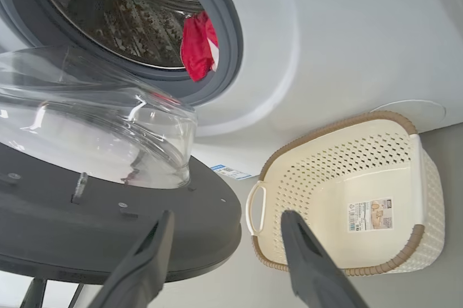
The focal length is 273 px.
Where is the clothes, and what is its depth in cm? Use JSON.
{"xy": [200, 46], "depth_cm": 44.7}
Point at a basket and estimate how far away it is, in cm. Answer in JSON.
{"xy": [427, 207], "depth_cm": 27.7}
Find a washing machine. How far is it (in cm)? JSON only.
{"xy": [364, 57], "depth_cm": 29.7}
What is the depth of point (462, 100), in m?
0.328
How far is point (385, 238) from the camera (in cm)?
42.5
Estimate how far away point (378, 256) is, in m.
0.425
